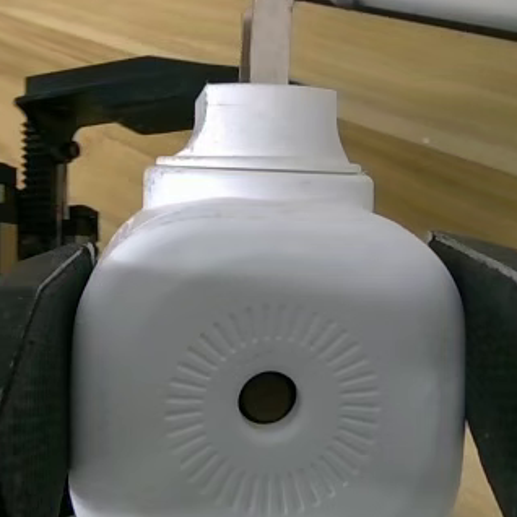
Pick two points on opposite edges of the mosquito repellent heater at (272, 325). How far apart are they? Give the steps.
Real span ≈ 5.3 cm
Opposite edges: (77, 325), (462, 325)
Span in the image = 462 − 77 = 385 px
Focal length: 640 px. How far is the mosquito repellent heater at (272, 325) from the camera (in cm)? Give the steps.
Depth = focal length × real span / span in the image = 640 × 5.3 / 385 = 8.8 cm
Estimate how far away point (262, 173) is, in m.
0.091
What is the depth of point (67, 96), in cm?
15.7
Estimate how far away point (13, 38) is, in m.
0.482
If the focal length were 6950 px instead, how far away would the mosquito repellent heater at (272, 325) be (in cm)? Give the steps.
Depth = focal length × real span / span in the image = 6950 × 5.3 / 385 = 95.7 cm
